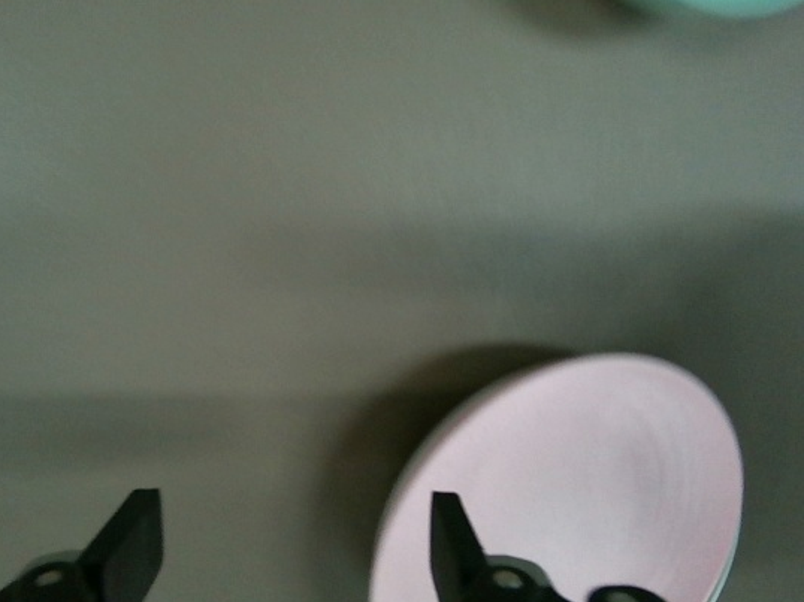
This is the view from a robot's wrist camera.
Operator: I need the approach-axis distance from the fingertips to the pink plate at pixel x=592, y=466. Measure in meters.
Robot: Approximately 0.109 m.
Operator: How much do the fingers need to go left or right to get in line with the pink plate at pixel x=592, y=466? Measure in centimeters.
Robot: Approximately 13.5 cm right.
